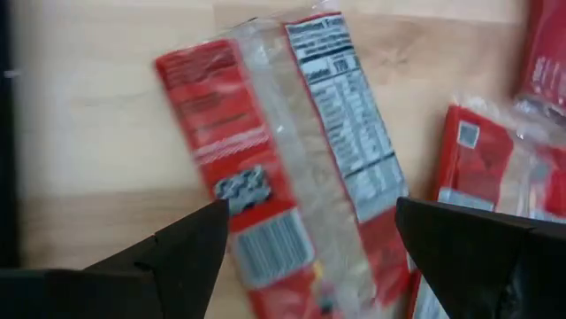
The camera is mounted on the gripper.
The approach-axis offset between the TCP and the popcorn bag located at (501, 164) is 8 centimetres.
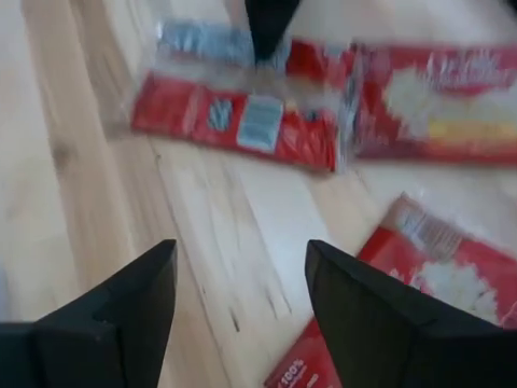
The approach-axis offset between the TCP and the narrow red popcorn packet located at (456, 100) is 18 centimetres.
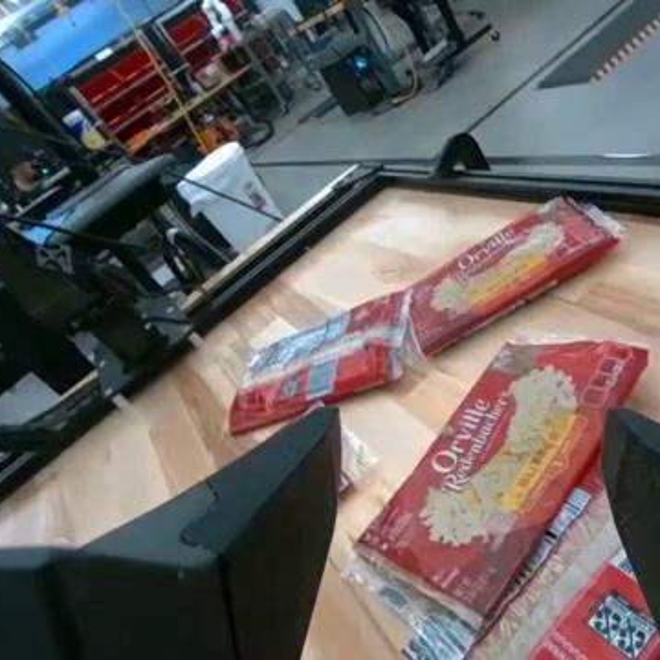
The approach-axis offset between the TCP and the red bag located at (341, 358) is 35 centimetres.
